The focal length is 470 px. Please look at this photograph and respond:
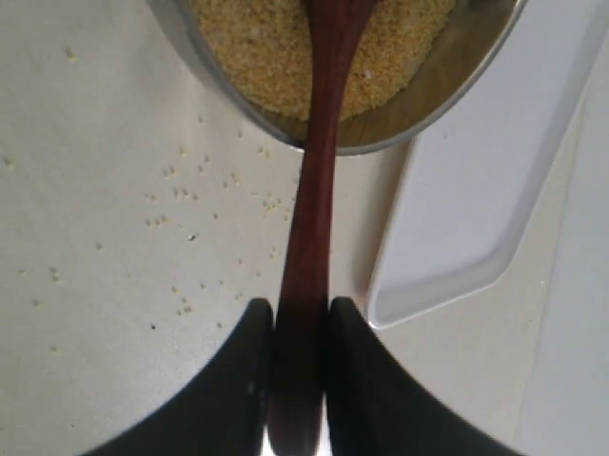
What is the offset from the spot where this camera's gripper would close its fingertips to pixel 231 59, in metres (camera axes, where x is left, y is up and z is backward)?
(0.018, 0.071, -0.004)

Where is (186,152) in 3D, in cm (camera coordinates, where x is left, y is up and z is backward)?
(4.4, 2.1, -17.9)

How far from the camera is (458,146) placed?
298mm

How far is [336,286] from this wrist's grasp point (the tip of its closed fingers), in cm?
16.1

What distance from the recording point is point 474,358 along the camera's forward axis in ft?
1.619

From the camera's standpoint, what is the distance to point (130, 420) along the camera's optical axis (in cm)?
21.8

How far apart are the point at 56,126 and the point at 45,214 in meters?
0.030

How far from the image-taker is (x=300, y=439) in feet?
0.332

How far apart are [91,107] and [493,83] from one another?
0.237m

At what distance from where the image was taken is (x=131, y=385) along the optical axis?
210 millimetres

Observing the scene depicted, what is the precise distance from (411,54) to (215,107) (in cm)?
7.4

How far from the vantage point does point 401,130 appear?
0.149 meters

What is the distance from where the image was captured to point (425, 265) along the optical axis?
1.104 feet

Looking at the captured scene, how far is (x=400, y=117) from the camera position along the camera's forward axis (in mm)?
153

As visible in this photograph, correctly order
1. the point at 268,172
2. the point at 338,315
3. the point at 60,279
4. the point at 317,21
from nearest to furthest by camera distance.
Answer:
the point at 338,315, the point at 317,21, the point at 60,279, the point at 268,172

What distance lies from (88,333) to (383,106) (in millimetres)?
141

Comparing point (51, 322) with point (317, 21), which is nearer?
point (317, 21)

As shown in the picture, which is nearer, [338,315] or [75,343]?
[338,315]

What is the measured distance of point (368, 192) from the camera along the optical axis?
0.857 feet

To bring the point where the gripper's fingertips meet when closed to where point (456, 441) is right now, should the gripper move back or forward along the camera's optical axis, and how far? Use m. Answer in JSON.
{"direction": "back", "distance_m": 0.058}

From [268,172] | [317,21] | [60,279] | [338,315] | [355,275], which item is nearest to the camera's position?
[338,315]

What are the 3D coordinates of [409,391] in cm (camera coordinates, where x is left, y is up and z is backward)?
(-1.7, -3.0, -7.7)

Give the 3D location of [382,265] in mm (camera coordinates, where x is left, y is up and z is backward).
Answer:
(-49, -35, -288)

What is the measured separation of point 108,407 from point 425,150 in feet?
0.686

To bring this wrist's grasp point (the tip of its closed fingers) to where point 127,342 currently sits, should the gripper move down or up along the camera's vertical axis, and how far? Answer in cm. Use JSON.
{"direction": "down", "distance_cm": 2.5}

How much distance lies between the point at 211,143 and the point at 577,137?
14.53 inches

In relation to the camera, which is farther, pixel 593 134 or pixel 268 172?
pixel 593 134
